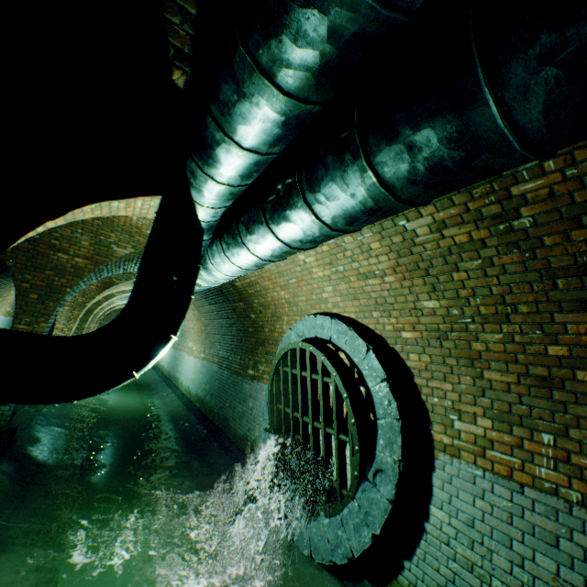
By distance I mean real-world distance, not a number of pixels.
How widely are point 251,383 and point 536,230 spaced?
664 centimetres

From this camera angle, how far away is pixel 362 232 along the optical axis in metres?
3.43

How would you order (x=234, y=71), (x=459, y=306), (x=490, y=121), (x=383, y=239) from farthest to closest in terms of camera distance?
(x=383, y=239)
(x=459, y=306)
(x=234, y=71)
(x=490, y=121)

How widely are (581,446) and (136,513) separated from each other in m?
6.26

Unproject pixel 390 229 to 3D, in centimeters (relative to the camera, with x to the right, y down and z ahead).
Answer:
(104, -69, 316)

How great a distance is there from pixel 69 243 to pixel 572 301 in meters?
7.46

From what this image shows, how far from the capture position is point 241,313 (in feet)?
26.6

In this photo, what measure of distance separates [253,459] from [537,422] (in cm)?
560

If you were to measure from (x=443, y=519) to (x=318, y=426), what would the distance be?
185 centimetres

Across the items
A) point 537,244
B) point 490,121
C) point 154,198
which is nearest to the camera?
point 490,121

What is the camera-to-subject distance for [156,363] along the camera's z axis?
22078mm

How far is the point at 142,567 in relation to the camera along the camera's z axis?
394 centimetres

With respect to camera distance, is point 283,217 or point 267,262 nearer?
point 283,217

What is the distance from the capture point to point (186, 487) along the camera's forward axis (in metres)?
5.99

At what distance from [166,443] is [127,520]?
11.5 feet

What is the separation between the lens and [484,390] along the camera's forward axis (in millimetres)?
2916

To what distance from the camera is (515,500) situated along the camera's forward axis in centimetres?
256

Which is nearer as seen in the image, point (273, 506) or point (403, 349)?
point (403, 349)

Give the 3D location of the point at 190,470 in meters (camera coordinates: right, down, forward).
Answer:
(-2.38, 4.07, 6.77)

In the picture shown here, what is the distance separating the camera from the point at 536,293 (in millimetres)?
2459

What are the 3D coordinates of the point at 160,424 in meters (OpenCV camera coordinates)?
(-4.47, 4.38, 9.84)

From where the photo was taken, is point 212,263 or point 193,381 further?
point 193,381

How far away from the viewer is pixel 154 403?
12570mm
